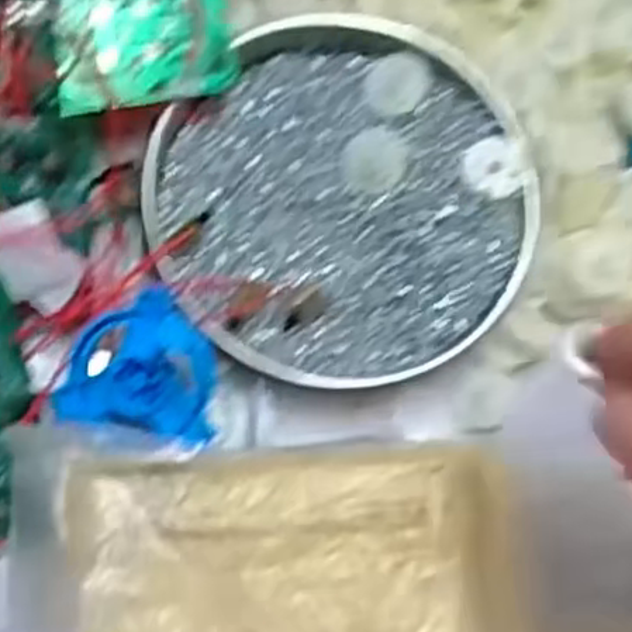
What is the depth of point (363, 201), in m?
0.33
